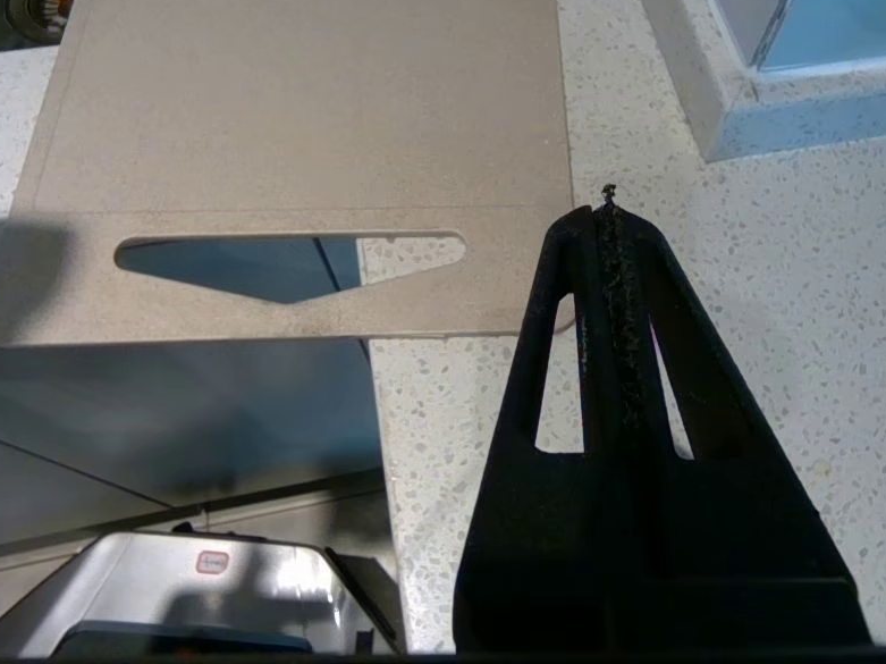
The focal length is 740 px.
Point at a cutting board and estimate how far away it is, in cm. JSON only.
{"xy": [305, 89], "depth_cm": 35.9}
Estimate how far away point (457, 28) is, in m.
0.379
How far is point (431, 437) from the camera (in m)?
0.289
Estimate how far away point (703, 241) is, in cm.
33.2
